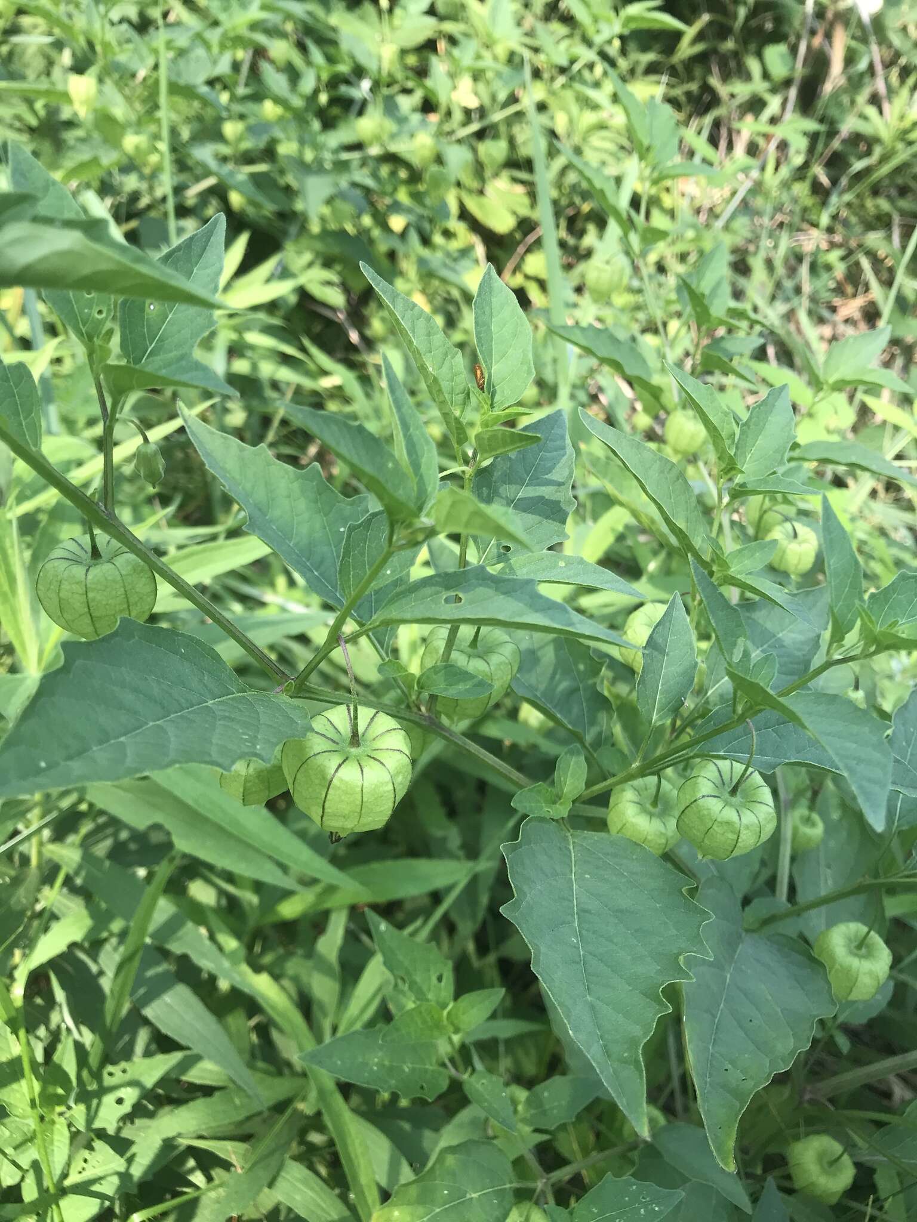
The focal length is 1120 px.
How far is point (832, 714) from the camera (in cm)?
23.6
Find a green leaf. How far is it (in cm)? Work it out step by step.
Pixel: (603, 944)
Edge pixels: (556, 824), (647, 1134)
Span in pixels = sqrt((647 - 556)^2 + (1134 - 824)^2) = 323 px
Physical span: about 7.2 cm
Distance from the camera = focal length * physical span / span in pixels = 1120 * 7.2 / 323 = 25.0 cm
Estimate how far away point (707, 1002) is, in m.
0.291
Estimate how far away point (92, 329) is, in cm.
24.5
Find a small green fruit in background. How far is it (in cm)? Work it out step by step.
Pixel: (348, 770)
Edge pixels: (291, 793), (410, 744)
Span in pixels = sqrt((410 - 291)^2 + (793 - 744)^2) = 129 px
Physical span: about 2.8 cm
Distance from the camera = focal length * physical span / span in pixels = 1120 * 2.8 / 129 = 24.3 cm
